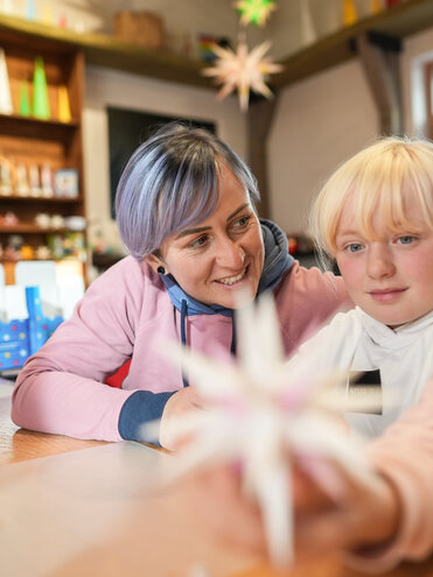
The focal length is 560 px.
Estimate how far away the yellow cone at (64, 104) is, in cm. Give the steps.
Edges: (64, 85), (65, 122)
Physical size ≈ 30.8 cm
Size in the image = √((65 - 64)² + (122 - 85)²) = 37 px
Depth = focal length × physical size / size in the image = 560 × 30.8 / 37 = 466.2 cm
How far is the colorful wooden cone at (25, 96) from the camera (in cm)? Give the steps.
Edges: (25, 80), (25, 116)
Physical size ≈ 27.5 cm
Size in the image = 116 - 80 = 36 px
Depth = focal length × physical size / size in the image = 560 × 27.5 / 36 = 427.8 cm
